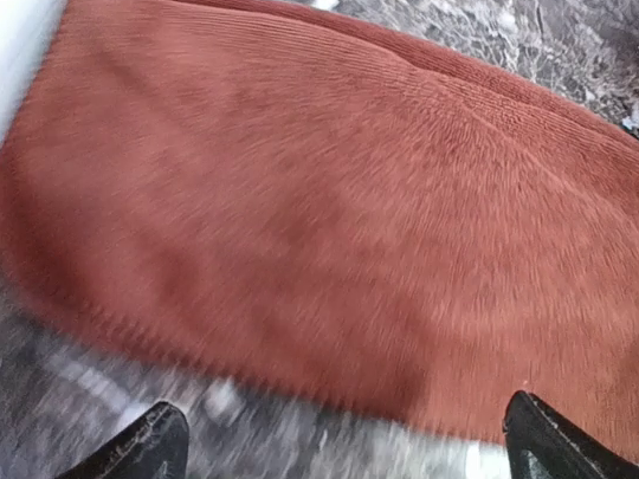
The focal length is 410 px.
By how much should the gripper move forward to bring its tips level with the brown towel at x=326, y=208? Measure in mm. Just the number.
59
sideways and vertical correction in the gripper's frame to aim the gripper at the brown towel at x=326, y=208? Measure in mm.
left by 7, up by 34
